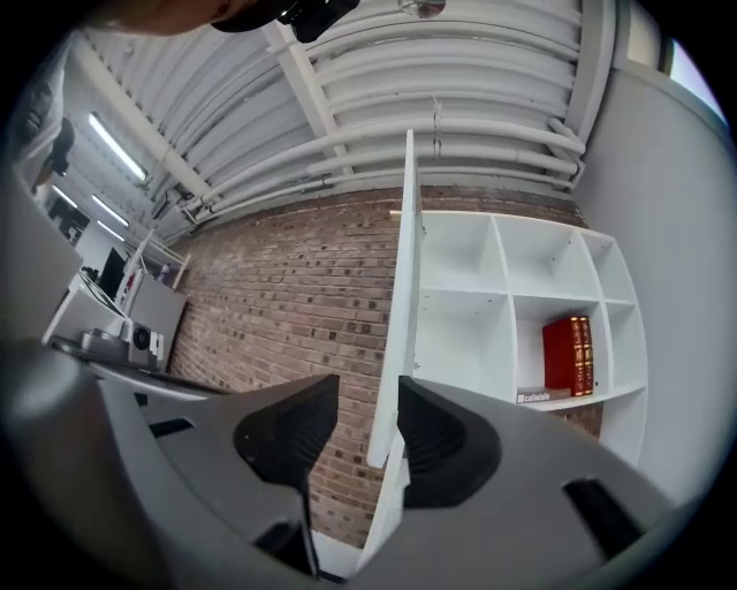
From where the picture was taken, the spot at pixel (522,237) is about 574 mm away.
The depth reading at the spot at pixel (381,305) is 838 mm.
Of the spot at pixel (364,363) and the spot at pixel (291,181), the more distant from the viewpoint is the spot at pixel (291,181).
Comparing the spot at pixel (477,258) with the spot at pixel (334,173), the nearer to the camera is the spot at pixel (477,258).
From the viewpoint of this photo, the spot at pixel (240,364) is 896 mm away.
